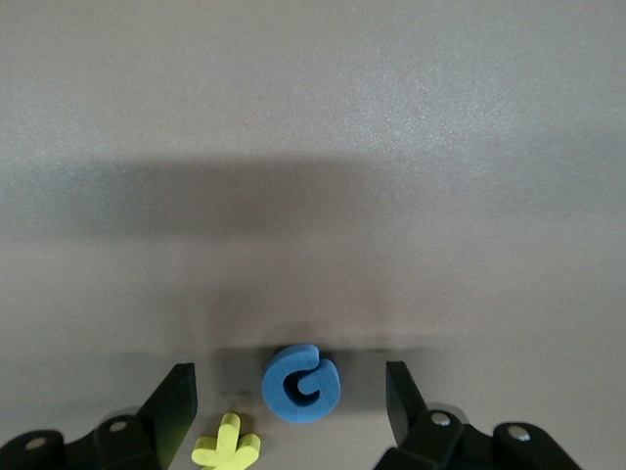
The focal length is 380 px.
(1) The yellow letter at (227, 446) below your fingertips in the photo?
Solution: yes
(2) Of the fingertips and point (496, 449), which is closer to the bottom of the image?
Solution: point (496, 449)
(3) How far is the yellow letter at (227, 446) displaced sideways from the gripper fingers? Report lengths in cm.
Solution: 2.6 centimeters to the left
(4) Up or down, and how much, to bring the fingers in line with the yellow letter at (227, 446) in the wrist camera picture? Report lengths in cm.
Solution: 2.8 centimeters down
